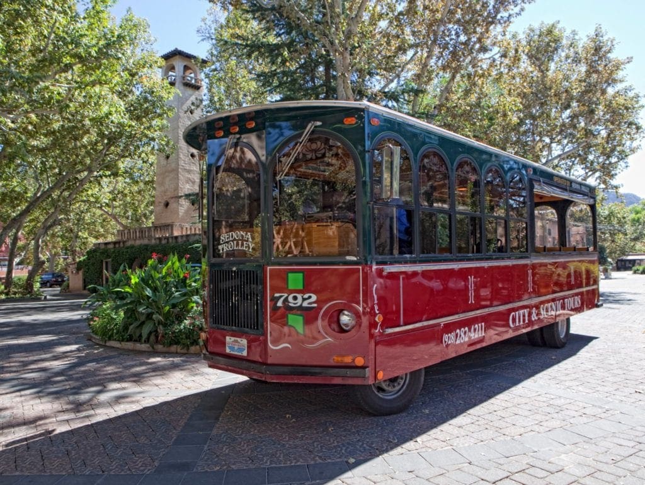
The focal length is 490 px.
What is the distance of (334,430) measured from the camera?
185 inches

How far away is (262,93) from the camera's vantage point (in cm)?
1628

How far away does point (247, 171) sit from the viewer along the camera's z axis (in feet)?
16.6

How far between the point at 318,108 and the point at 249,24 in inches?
670

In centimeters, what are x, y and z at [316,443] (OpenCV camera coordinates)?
(-5, 178, 438)

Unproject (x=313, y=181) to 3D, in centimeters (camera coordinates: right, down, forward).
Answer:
(-9, -60, 487)

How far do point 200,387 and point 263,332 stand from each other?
2.13m

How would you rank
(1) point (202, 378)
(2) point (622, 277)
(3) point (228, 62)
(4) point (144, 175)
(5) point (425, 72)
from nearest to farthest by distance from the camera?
(1) point (202, 378)
(5) point (425, 72)
(3) point (228, 62)
(4) point (144, 175)
(2) point (622, 277)

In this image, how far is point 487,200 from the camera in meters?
6.50

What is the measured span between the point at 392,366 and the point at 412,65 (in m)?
15.1

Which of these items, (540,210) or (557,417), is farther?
(540,210)

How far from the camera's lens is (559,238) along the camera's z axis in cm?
897

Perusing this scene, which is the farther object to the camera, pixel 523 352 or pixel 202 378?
pixel 523 352

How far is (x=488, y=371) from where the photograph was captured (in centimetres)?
693

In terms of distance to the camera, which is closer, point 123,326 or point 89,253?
point 123,326

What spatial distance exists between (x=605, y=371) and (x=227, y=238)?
5.56 meters

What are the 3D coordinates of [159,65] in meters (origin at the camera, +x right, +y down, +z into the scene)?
(-7.17, -7.76, 21.67)

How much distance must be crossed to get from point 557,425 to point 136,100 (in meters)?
20.9

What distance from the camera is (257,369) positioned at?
4.74m

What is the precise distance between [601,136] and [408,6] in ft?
47.3

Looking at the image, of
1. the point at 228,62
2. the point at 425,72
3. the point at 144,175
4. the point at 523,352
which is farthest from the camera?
the point at 144,175

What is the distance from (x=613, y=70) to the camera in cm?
2178

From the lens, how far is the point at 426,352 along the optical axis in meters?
5.14
